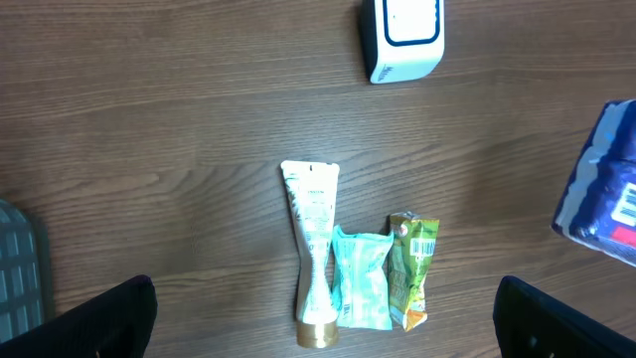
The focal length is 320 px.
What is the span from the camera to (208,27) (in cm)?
41.6

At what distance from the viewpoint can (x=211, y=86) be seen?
16.12 inches

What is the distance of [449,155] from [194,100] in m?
0.35

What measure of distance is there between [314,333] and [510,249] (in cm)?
30.4

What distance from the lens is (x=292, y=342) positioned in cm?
39.7

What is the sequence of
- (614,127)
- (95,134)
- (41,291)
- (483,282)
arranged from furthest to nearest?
(483,282) > (95,134) > (41,291) > (614,127)

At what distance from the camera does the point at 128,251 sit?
376mm

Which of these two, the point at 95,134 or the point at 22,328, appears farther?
the point at 95,134

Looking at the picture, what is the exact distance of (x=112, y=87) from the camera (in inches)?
15.37

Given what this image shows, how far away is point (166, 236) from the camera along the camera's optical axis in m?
0.39

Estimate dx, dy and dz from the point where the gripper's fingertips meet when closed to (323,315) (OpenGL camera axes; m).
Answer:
(0.005, -0.114, -0.257)

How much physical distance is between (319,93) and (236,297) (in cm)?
28.0

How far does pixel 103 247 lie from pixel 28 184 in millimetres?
110

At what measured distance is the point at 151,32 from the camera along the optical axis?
1.324ft

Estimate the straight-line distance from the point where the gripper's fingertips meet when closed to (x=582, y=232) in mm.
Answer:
299

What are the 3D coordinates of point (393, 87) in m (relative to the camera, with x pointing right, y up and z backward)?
(0.102, 0.130, -0.449)

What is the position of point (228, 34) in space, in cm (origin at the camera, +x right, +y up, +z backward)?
(-12.0, 19.0, -41.9)

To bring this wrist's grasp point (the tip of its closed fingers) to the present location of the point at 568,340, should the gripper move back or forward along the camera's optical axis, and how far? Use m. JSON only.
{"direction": "back", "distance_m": 0.032}

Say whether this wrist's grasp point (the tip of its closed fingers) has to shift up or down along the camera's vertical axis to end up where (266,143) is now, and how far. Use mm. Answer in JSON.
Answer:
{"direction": "up", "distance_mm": 80}

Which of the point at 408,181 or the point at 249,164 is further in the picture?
the point at 408,181

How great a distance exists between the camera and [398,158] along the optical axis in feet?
1.45

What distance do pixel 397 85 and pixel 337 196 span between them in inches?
7.01

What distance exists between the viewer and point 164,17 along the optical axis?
1.338ft

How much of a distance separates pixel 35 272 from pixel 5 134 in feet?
0.55

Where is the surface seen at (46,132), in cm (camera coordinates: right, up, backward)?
(-32.0, 5.6, -37.4)

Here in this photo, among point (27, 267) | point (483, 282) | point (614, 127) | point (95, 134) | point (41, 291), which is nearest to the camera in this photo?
point (614, 127)

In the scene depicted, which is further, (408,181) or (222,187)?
(408,181)
